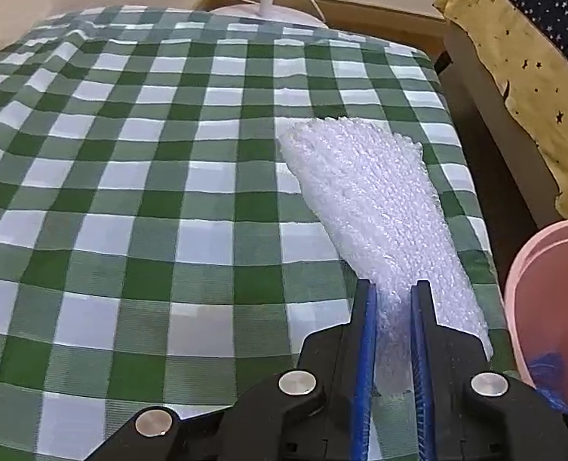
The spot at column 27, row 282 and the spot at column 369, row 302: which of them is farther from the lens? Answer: the spot at column 27, row 282
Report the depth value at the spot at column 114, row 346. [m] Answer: about 0.215 m
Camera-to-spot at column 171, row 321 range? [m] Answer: about 0.229 m
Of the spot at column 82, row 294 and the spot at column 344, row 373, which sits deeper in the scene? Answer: the spot at column 82, row 294
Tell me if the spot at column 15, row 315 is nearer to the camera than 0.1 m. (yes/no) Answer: no
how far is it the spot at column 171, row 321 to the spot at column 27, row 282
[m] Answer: about 0.088 m
